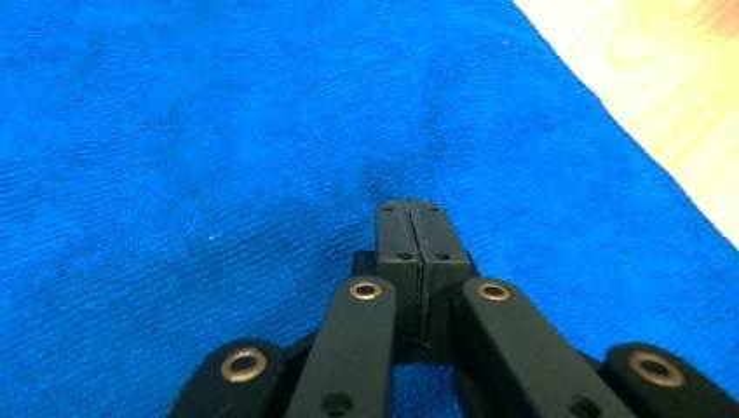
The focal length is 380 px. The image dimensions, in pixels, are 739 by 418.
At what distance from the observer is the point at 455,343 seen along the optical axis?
73mm

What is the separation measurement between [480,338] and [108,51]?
153mm

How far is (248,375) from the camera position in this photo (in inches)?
2.14

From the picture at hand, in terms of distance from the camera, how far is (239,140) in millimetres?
122

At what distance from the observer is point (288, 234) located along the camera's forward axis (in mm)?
110

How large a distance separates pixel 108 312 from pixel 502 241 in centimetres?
11.1

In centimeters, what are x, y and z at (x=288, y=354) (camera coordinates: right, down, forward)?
(-1.3, 2.5, 6.3)

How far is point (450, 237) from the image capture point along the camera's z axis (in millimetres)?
82

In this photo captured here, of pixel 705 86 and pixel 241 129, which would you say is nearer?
pixel 241 129

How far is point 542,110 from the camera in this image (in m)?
0.139

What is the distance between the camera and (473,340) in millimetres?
63

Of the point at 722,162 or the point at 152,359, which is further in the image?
the point at 722,162

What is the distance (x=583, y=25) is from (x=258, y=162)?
15.2 centimetres

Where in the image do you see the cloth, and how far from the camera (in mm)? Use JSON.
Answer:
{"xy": [216, 131], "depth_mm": 123}

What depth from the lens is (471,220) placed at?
0.117 metres

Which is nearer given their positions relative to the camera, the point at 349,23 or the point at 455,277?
the point at 455,277

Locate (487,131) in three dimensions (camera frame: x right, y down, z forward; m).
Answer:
(0.042, -0.027, 0.133)

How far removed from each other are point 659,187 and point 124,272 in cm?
17.0
